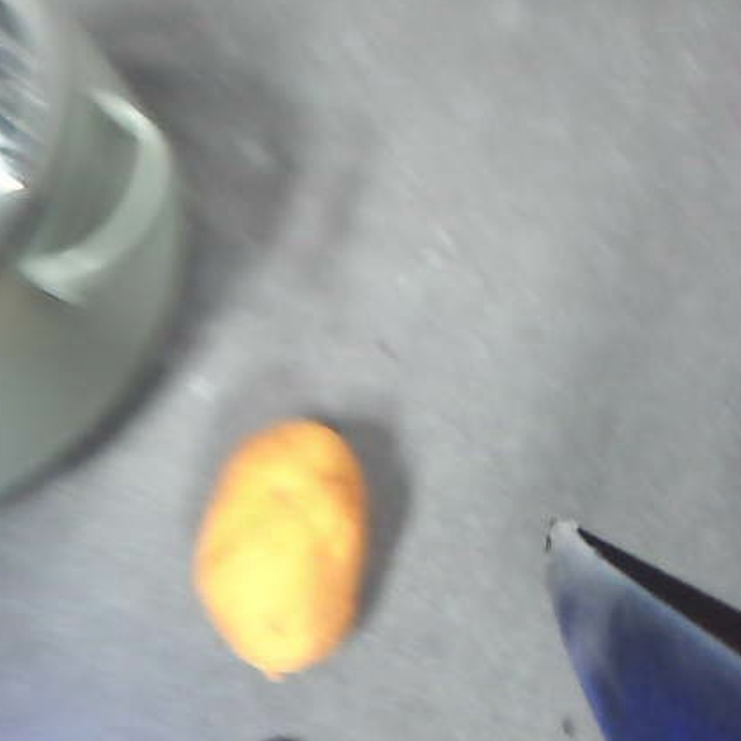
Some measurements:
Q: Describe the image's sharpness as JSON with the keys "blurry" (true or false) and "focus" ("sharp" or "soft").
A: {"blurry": true, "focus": "soft"}
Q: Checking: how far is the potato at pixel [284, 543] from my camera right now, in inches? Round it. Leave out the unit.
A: 11
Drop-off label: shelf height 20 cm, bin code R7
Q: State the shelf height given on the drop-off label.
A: 20 cm
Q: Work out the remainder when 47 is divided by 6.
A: 5
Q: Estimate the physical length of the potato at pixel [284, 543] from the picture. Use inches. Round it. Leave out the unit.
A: 4
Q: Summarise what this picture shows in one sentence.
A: A blurry view of a yellow-orange, potato-like object on a grey surface, with part of a pale green rounded container at the left and a blue pointed gripper tip at the lower right.
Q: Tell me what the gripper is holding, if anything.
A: Nothing
